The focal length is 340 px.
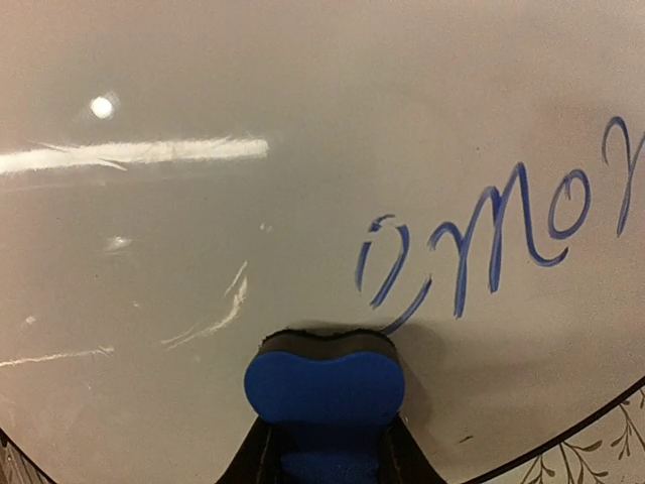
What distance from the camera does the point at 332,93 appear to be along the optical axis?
74 mm

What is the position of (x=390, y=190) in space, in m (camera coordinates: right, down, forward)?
(0.016, -0.012, 0.080)

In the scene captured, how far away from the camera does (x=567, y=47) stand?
0.067m

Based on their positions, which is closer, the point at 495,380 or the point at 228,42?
the point at 228,42

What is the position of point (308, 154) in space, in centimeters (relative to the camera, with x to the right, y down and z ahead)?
(-0.4, -2.0, 7.8)

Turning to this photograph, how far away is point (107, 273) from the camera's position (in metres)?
0.088

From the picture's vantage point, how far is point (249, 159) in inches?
3.10

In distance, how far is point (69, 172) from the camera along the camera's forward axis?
80 mm

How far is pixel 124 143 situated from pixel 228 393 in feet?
0.259

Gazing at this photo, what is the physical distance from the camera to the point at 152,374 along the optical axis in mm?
97

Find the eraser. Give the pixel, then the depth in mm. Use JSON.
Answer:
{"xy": [325, 388], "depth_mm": 74}

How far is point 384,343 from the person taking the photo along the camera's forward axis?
3.22 inches

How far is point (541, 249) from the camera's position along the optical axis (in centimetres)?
8.2

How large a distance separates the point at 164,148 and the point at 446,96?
7.1cm

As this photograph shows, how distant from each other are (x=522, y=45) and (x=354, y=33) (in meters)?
0.044

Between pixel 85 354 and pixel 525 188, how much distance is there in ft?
0.484

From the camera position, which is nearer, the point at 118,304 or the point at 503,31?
the point at 503,31
